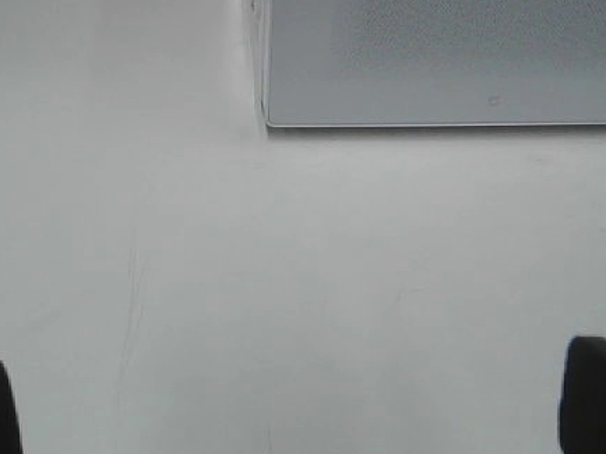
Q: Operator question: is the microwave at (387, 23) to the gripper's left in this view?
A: No
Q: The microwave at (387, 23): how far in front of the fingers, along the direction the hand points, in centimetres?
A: 41.5 centimetres ahead.
